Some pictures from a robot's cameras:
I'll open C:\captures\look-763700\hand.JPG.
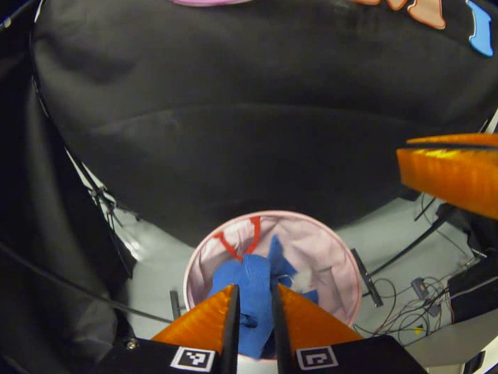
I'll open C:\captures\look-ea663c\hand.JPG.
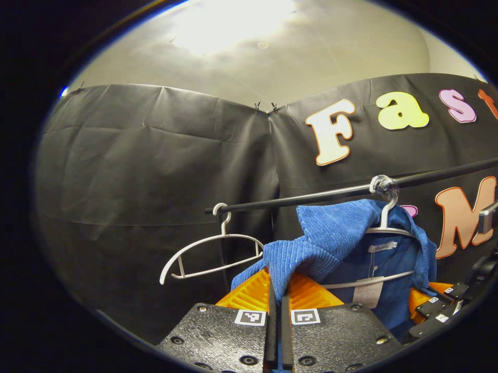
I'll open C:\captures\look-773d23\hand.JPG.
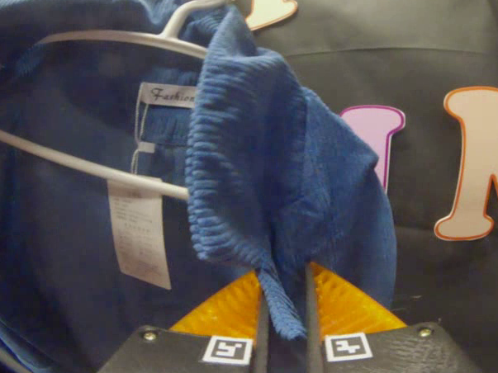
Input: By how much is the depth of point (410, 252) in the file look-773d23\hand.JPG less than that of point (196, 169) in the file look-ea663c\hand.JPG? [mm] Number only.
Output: 166
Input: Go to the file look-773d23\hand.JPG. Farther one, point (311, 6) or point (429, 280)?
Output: point (311, 6)
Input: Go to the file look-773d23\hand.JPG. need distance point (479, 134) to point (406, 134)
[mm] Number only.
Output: 140
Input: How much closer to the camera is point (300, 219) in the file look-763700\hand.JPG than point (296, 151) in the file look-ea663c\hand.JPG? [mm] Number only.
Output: 140
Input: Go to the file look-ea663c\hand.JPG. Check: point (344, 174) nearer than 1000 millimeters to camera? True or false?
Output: True.
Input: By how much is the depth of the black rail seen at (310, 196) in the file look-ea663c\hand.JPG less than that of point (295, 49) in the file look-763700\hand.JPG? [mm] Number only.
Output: 117
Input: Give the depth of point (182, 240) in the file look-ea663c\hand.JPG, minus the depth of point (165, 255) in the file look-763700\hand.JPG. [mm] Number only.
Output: -355
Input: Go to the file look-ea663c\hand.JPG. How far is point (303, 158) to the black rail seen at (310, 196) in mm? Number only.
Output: 529
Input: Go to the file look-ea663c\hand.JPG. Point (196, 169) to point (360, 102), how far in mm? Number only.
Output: 776
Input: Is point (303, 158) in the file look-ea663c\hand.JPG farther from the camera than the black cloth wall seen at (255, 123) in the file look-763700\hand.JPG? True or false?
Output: True.
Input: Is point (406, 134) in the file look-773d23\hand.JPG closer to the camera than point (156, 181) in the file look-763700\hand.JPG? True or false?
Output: True.
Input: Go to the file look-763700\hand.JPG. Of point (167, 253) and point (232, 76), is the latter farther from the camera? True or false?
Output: False.
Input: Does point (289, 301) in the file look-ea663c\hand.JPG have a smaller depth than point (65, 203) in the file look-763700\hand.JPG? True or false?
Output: True.
